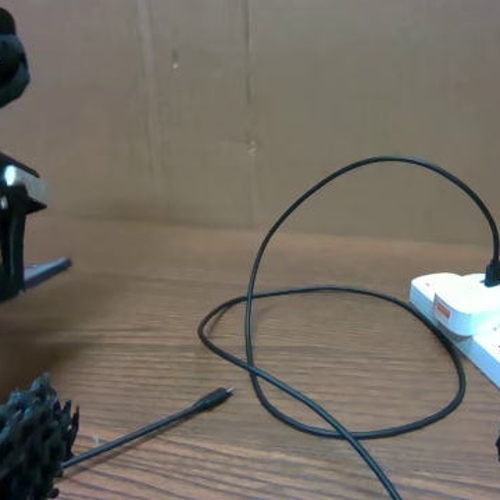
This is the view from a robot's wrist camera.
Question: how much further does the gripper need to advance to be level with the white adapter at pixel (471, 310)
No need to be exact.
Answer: 24 centimeters

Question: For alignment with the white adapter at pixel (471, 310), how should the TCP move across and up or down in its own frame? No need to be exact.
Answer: Right 14 centimeters, down 13 centimeters

